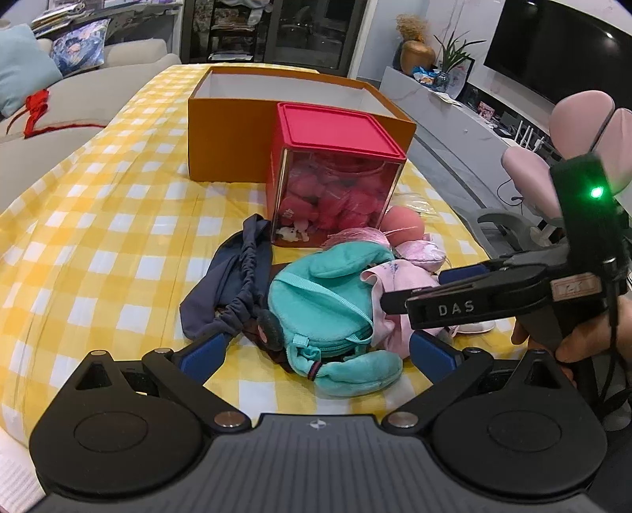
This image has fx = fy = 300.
* **viewer distance to point x=400, y=71:** 217 centimeters
* **depth to point x=347, y=21:** 211 centimeters
* **range to point x=79, y=274:** 22 centimeters
* **nearer to lens (point x=378, y=73 / point x=382, y=168):** Point x=382, y=168
* **farther from viewpoint point x=183, y=128 vs point x=221, y=280:** Point x=183, y=128
